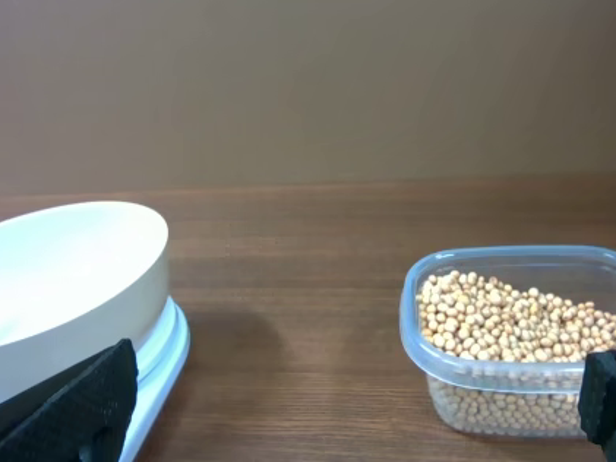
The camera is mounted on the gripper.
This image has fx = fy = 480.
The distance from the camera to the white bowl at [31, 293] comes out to thirty-six centimetres.
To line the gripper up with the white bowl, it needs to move twenty-six centimetres to the left.
